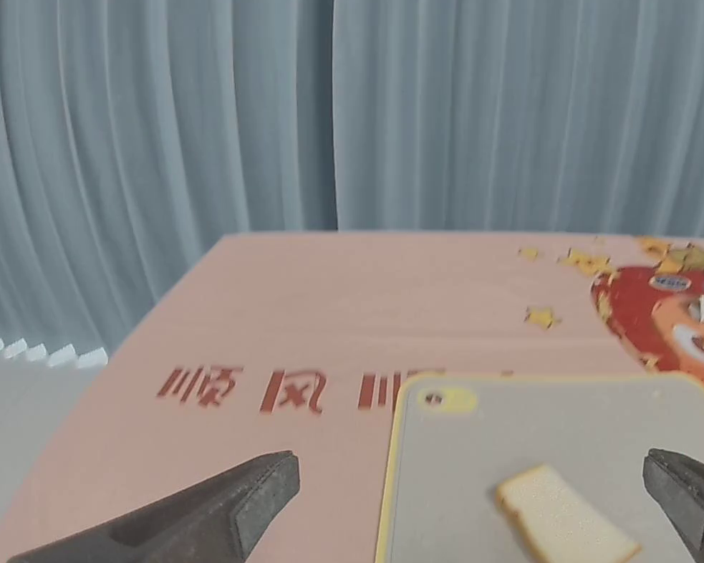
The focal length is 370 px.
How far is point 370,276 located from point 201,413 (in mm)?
239

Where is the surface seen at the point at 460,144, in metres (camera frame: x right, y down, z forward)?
(0.286, -0.383, 0.962)

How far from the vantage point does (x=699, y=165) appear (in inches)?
32.79

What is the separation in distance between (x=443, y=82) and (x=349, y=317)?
0.80m

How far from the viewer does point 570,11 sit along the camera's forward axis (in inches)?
28.09

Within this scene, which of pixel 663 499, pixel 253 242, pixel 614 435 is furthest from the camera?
pixel 253 242

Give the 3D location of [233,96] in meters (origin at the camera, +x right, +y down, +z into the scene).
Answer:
(-0.330, -0.478, 0.942)

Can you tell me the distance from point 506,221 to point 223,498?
3.564 ft

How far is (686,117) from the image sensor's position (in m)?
0.75

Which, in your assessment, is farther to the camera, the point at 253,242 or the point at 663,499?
the point at 253,242

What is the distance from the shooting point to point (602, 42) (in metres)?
0.73

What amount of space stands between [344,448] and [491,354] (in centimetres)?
14.9

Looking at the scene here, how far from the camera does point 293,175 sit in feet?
3.33

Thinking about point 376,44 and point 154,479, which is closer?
point 154,479

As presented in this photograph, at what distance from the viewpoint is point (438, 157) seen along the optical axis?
988 millimetres

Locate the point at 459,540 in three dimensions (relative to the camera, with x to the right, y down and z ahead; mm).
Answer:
(49, 139, 168)

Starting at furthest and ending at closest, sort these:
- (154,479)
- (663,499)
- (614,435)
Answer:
1. (154,479)
2. (614,435)
3. (663,499)

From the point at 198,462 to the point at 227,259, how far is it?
32.2 centimetres

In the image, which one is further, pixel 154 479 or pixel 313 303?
pixel 313 303

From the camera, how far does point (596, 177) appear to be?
0.91 m

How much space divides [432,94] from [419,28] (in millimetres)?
174

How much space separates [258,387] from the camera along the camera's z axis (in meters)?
0.30

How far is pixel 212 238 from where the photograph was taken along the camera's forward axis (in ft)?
3.92
